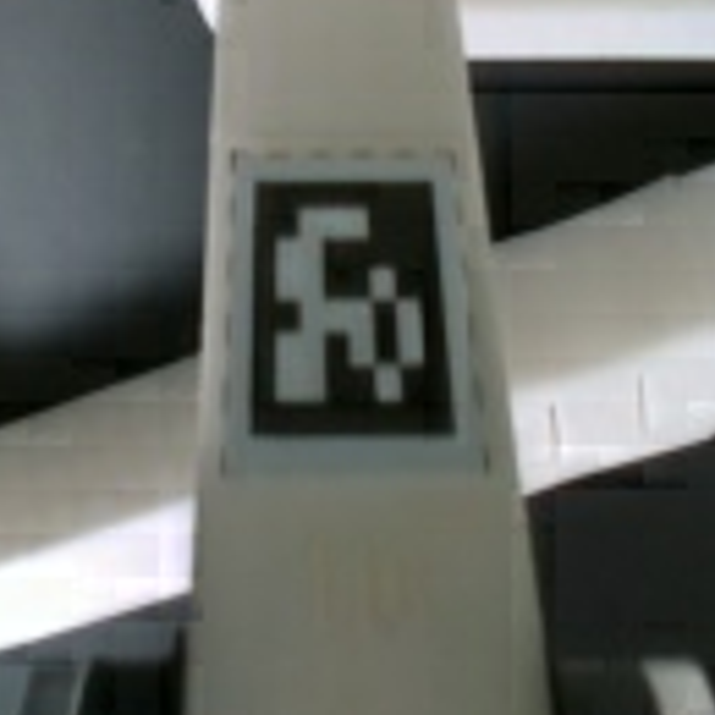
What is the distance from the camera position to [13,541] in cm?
23.3

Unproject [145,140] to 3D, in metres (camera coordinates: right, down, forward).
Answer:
(-0.052, -0.030, 0.210)

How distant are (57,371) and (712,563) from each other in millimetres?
200

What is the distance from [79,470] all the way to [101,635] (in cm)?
6.8

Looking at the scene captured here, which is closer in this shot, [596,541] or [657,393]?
[657,393]

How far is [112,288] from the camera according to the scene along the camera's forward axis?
0.230 meters

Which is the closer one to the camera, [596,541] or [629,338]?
[629,338]

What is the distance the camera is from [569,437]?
0.210m

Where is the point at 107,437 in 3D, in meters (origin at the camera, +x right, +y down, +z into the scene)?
(-0.069, 0.013, 0.238)

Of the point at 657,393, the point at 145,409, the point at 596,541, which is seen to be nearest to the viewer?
the point at 657,393

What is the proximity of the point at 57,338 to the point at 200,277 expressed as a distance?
1.70 inches

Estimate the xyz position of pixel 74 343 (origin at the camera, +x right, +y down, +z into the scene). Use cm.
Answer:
(-7.9, -0.2, 23.8)

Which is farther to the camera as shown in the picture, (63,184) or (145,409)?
(145,409)

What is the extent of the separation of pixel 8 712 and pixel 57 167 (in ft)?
0.487

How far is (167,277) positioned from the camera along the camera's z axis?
9.00 inches

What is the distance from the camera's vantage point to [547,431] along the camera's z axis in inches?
8.25

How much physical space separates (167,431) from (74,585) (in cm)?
3.5

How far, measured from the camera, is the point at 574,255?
218mm

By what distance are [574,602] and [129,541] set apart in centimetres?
14.3

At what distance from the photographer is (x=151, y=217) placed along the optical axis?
0.220m

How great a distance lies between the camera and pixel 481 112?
20.9 centimetres

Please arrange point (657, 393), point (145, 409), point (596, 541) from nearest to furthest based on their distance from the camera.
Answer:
point (657, 393), point (145, 409), point (596, 541)

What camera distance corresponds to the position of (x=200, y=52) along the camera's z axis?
201 millimetres
